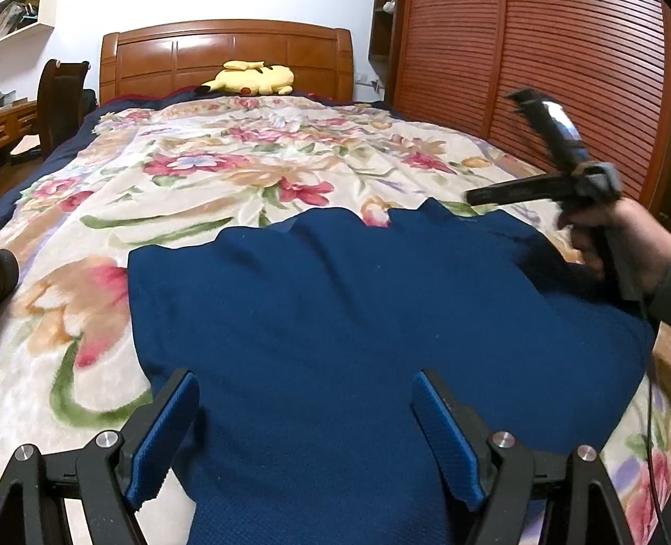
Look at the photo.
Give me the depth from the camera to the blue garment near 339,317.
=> about 0.215m
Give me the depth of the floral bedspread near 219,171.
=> about 0.515m
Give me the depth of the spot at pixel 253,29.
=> about 1.357m
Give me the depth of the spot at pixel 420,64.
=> about 1.315m
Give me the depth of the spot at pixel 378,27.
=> about 1.558m
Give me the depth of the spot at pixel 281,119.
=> about 1.085m
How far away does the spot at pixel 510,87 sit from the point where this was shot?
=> about 0.919m
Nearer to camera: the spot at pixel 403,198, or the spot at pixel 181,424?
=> the spot at pixel 181,424
